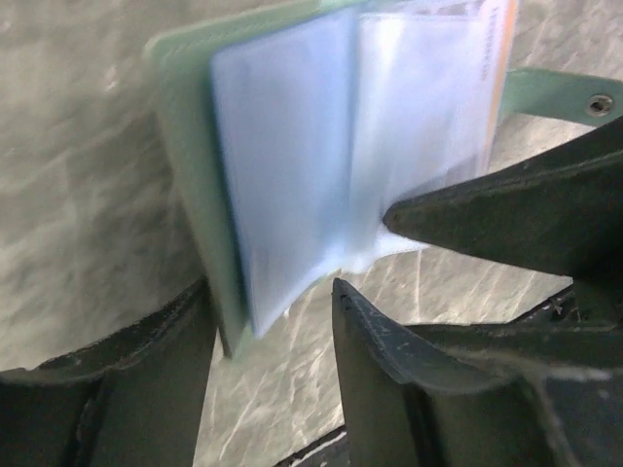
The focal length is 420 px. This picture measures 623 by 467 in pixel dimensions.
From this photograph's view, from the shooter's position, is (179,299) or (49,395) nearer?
(49,395)

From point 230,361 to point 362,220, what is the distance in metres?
0.08

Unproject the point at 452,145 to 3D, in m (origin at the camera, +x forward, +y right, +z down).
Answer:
(0.169, 0.055, -0.035)

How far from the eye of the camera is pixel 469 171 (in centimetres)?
18.1

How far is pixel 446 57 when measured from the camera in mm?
149

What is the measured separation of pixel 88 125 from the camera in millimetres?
106

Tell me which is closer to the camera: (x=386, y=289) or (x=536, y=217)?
(x=536, y=217)

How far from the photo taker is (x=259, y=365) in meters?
0.19

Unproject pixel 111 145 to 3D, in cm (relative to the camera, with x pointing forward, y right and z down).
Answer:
(11.2, -5.4, -2.4)

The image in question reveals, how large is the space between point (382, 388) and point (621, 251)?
0.13m

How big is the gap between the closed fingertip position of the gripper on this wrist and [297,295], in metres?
0.03

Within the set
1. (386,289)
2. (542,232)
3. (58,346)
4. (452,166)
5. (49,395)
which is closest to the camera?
(49,395)

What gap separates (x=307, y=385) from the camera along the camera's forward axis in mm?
213

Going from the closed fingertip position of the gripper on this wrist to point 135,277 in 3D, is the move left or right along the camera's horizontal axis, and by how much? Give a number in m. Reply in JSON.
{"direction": "left", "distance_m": 0.044}

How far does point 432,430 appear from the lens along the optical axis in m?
0.05

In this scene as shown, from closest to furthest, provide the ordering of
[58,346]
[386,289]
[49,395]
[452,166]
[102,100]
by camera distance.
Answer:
[49,395] < [102,100] < [58,346] < [452,166] < [386,289]

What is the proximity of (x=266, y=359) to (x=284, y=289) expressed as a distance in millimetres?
42

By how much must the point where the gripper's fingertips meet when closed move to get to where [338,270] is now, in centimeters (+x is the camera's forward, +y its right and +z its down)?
(3.6, 2.5, -0.2)

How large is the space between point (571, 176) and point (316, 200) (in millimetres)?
80

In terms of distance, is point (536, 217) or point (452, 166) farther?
point (452, 166)

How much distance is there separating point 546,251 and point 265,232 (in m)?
0.10

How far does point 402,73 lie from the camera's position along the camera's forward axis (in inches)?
5.67

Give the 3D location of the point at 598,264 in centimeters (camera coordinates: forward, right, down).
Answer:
(15.8, 10.5, 1.1)

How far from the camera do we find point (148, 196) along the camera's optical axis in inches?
4.87

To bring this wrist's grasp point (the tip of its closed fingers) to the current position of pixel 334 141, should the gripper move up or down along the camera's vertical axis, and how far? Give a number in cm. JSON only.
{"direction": "up", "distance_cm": 5.0}

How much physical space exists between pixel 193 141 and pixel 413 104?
7.9 cm

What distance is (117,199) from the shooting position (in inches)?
4.68
